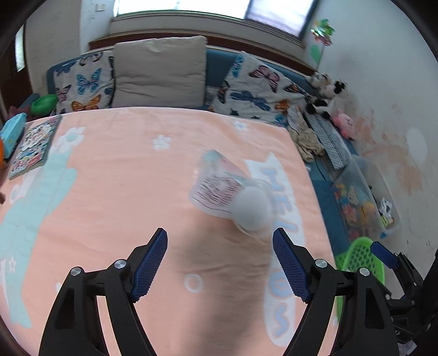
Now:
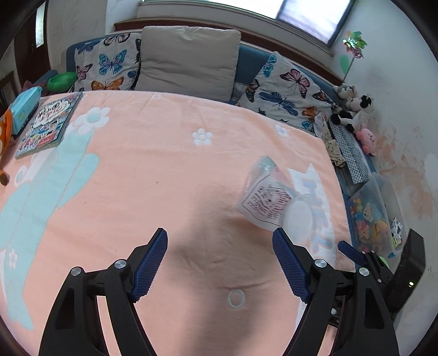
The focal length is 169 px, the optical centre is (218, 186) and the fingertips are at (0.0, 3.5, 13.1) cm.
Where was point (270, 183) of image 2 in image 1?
[216, 174]
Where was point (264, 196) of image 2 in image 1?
[212, 186]
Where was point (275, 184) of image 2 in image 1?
[223, 174]
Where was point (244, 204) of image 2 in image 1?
[192, 195]
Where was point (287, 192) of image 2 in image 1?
[237, 180]
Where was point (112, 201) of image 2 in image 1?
[89, 205]
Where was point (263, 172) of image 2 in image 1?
[206, 164]
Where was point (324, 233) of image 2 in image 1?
[288, 217]
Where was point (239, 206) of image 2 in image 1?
[189, 197]
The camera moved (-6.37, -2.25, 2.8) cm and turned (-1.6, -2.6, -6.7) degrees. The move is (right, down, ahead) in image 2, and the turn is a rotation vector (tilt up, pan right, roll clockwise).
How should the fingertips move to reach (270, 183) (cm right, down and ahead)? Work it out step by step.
Same point in image 1: (216, 174)
Lens distortion: small
With the camera's turn undone = (216, 174) rotated by (1.6, 2.6, 6.7) degrees = (225, 170)
Shift in x = 225 − 270 = -45 px
Pixels from centre = 225 − 218 = 7 px
Depth = (focal length × move right − pixels from centre × move ahead) ÷ shift = (169 × (-6.37) − 7 × 2.8) ÷ (-45) = (-1076.53 − 19.6) ÷ (-45) = -1096.13 ÷ (-45) = 24.4 cm
Right of the camera ≈ 7.8 cm
Down from the camera ≈ -0.4 cm
Offset = (right, down, depth) − fingertips = (7.8, -0.4, 24.4) − (0.0, 3.5, 13.1) = (7.8, -3.9, 11.3) cm
Between the fingers? no
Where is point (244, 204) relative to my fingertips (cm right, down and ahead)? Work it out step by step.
Same point in image 1: (192, 195)
Lens distortion: small
With the camera's turn undone = (192, 195) rotated by (1.6, 2.6, 6.7) degrees = (199, 188)
Shift in x = 199 − 244 = -45 px
Pixels from centre = 199 − 218 = -19 px
Depth = (focal length × move right − pixels from centre × move ahead) ÷ shift = (169 × (-6.37) − (-19) × 2.8) ÷ (-45) = (-1076.53 − (-53.2)) ÷ (-45) = -1023.33 ÷ (-45) = 22.7 cm
Right of the camera = (x − centre x) × depth ÷ focal length = (244 − 218) × 22.7 ÷ 169 = 3.5 cm
Down from the camera = (y − centre y) × depth ÷ focal length = (204 − 186) × 22.7 ÷ 169 = 2.4 cm
Offset = (right, down, depth) − fingertips = (3.5, 2.4, 22.7) − (0.0, 3.5, 13.1) = (3.5, -1.1, 9.6) cm
Between the fingers? no
